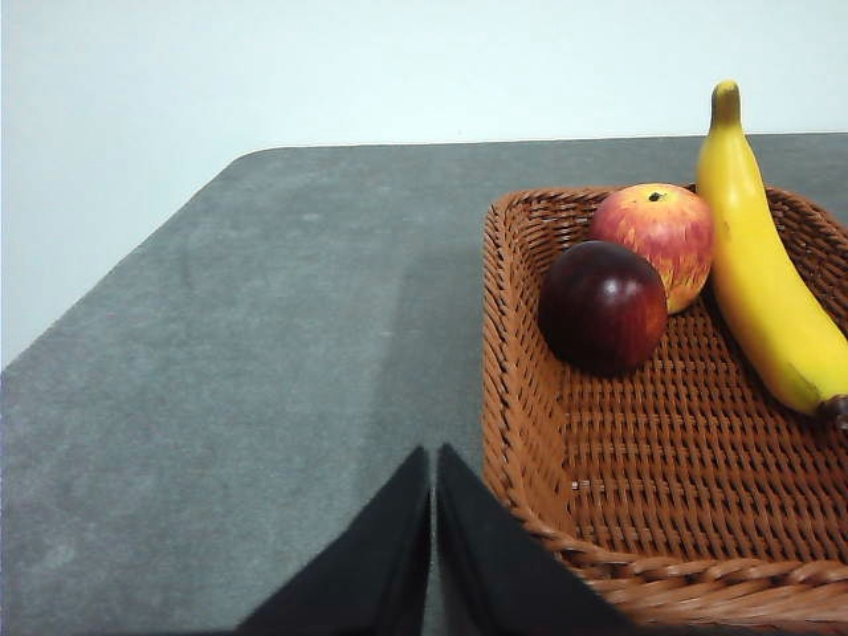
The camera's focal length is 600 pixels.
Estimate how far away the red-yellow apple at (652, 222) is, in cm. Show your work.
Real size ≈ 6.8 cm
Edges: (620, 189), (706, 277)
Apparent size = √((706 - 620)² + (277 - 189)²) = 123 px
Depth = focal length · real size / apparent size = 600 · 6.8 / 123 = 33.2 cm
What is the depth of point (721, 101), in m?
0.33
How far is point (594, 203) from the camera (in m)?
0.39
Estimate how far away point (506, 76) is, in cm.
65.7
